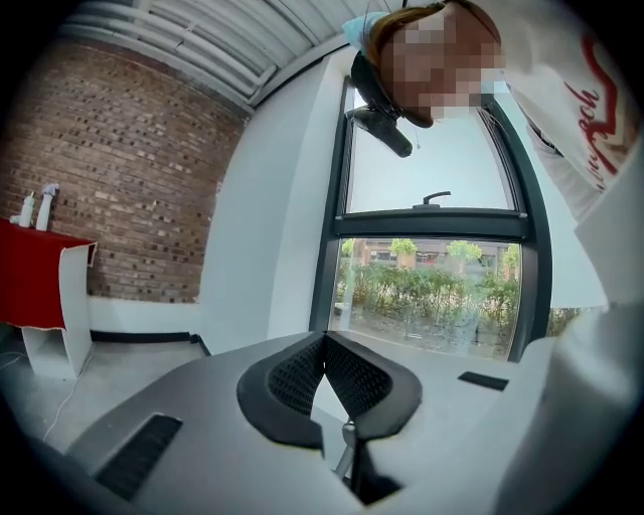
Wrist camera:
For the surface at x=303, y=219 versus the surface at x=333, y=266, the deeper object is the surface at x=333, y=266.
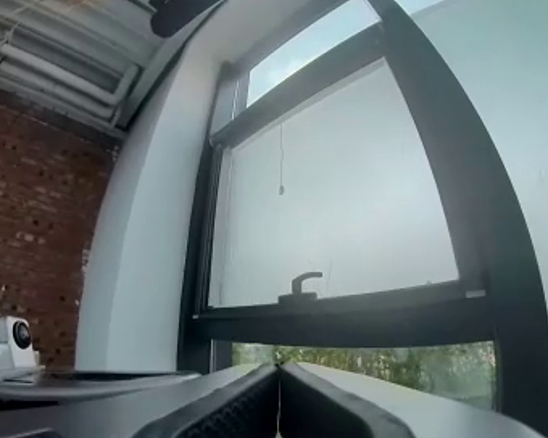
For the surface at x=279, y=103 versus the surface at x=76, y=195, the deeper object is the surface at x=76, y=195.
